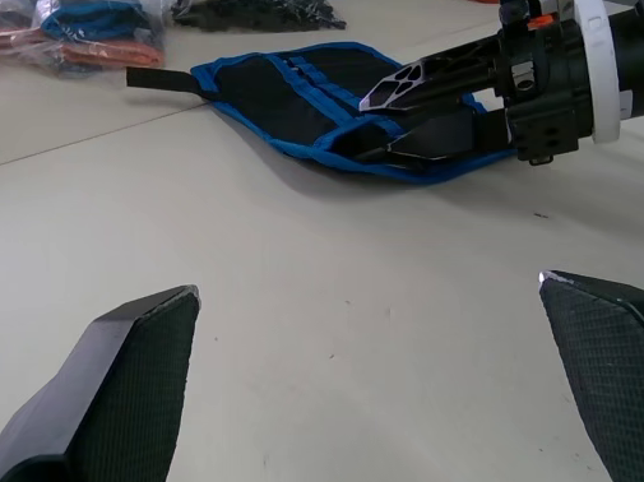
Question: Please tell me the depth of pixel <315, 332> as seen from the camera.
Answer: 19.8 centimeters

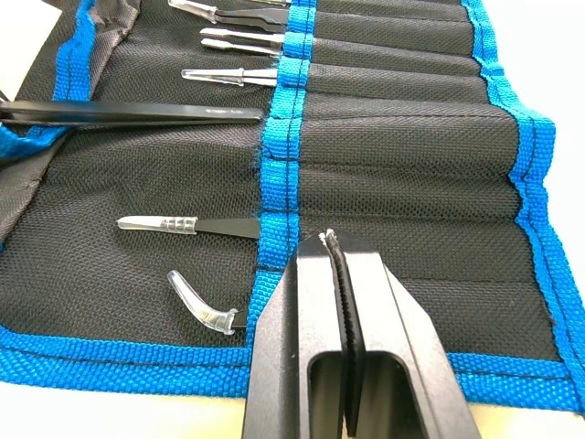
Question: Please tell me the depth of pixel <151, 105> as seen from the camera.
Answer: 12.7 centimeters

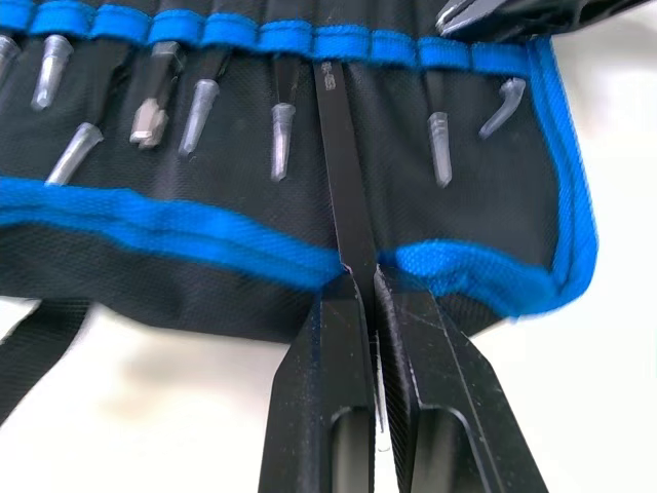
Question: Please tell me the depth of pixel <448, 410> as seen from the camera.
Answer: 5.6 centimeters

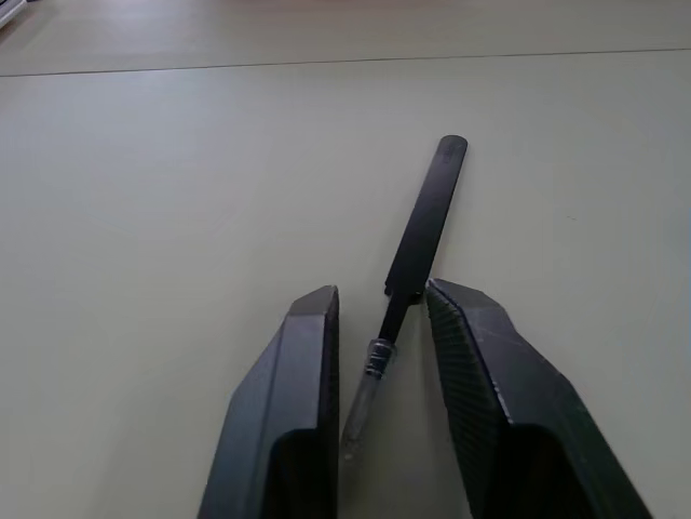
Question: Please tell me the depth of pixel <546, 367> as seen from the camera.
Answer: 6.4 centimeters

